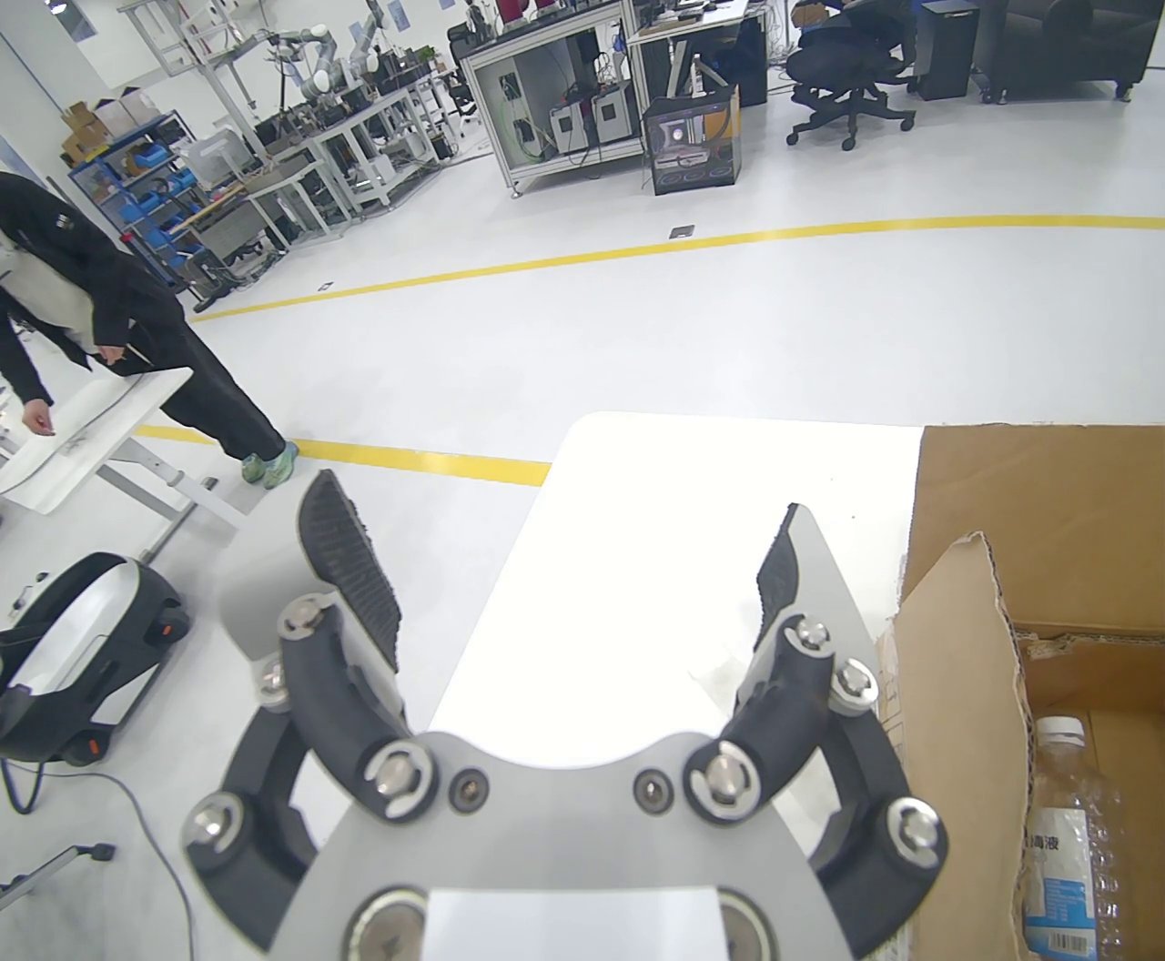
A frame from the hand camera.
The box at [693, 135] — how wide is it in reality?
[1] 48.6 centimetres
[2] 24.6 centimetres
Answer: 1
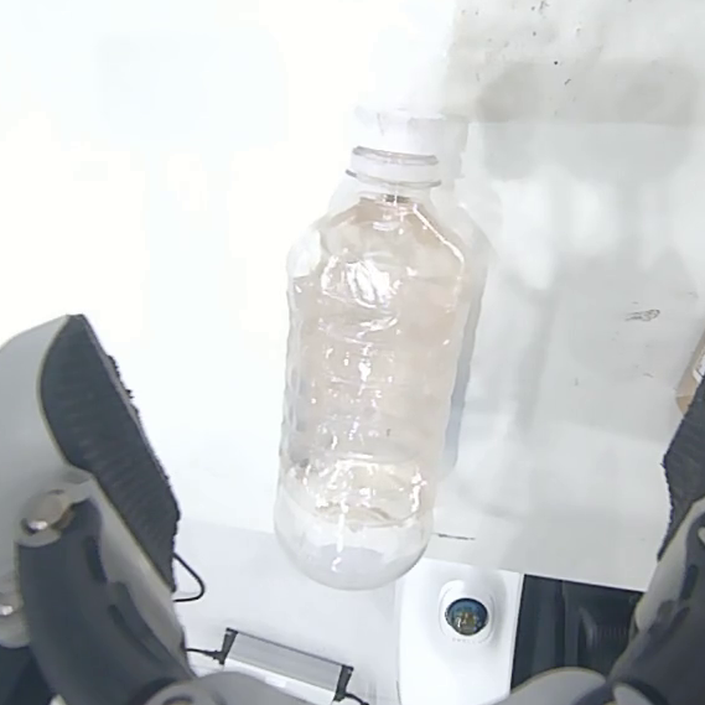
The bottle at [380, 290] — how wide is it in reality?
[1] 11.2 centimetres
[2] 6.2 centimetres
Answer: 2
